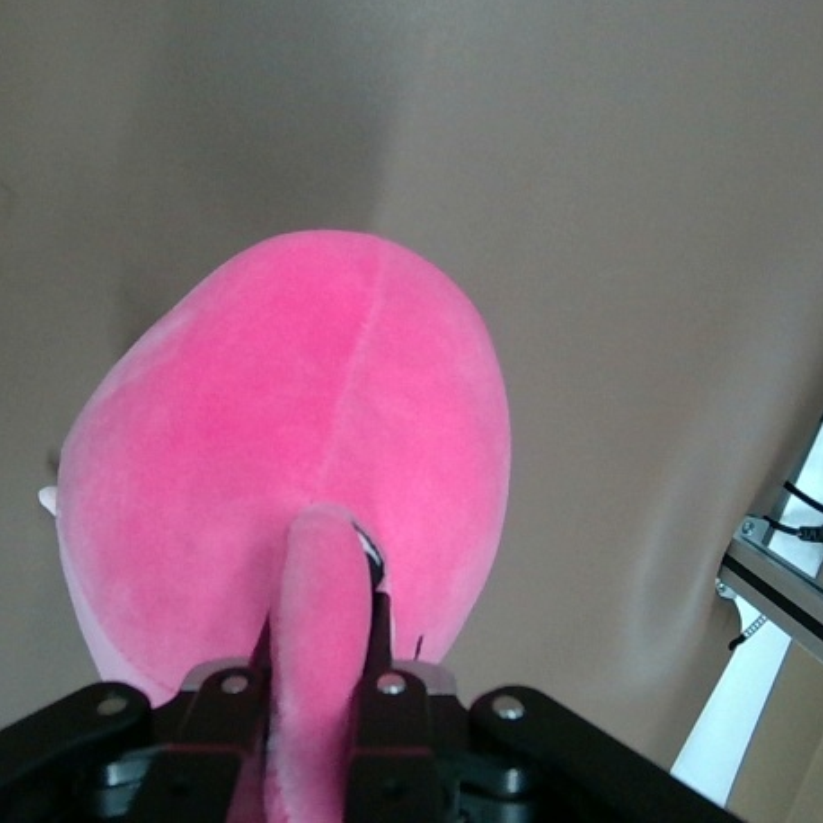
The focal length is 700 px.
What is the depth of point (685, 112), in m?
0.52
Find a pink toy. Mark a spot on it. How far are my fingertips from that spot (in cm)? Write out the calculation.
Where the fingertips would meet: at (331, 662), depth ≈ 16.4 cm
Pink toy: at (317, 392), depth ≈ 19.6 cm
Forward = object depth - fingertip depth = 19.6 - 16.4 = 3.2 cm
Right of the fingertips ≈ -0.6 cm
Down from the fingertips ≈ -6.4 cm
Straight-line distance = √(forward² + right² + down²) = √(3.2² + (-0.6)² + (-6.4)²) = 7.2 cm
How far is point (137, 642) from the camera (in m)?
0.17
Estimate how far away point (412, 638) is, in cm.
17.5
